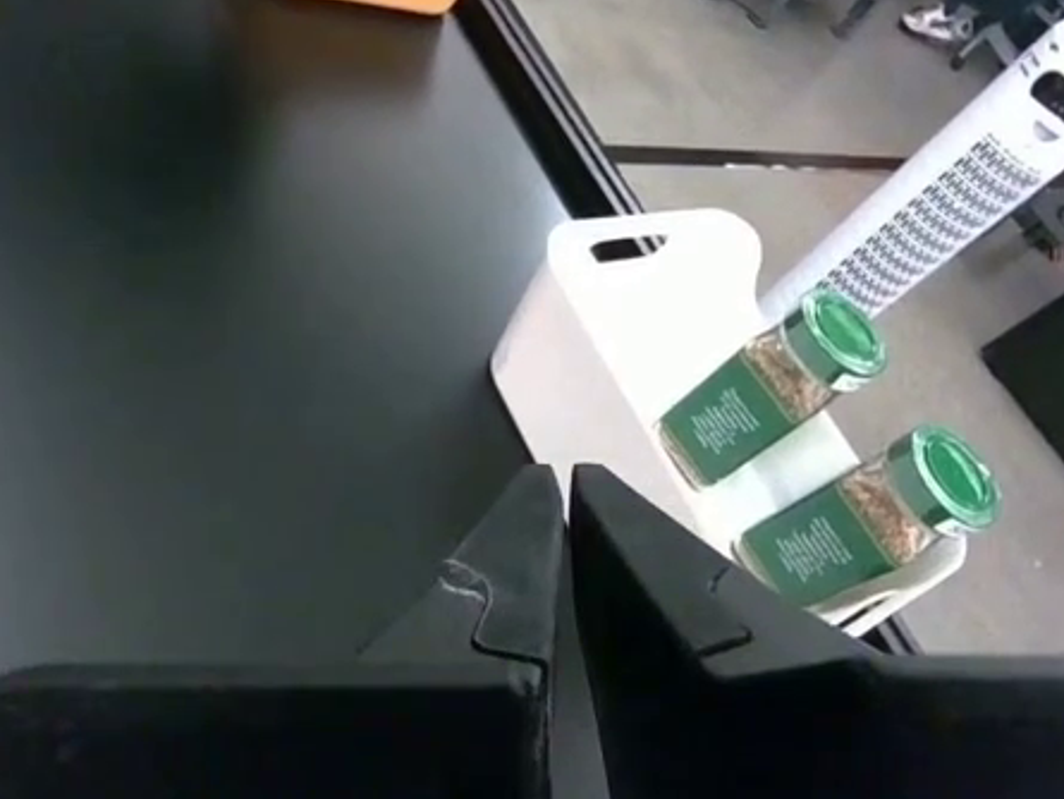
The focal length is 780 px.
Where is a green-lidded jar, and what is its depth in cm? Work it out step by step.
Pixel: (818, 355)
Endpoints: (744, 350), (794, 426)
Span in the image = sqrt((794 - 744)**2 + (426 - 350)**2) = 91 px
Actual span ~ 3.9 cm
Depth = focal length * actual span / span in the image = 780 * 3.9 / 91 = 33.4 cm
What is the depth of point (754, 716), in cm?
4.9
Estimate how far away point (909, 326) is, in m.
2.27
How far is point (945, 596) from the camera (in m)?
1.70
